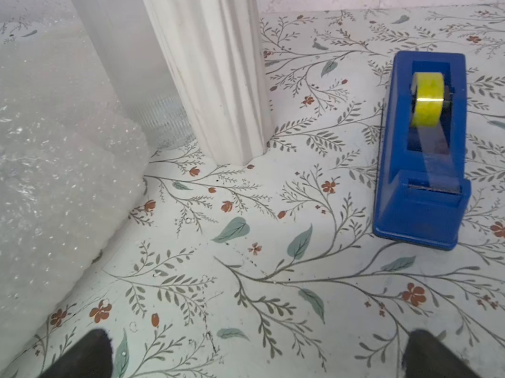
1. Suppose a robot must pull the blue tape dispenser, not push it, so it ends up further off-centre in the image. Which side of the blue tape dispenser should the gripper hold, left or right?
right
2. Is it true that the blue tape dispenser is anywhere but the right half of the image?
no
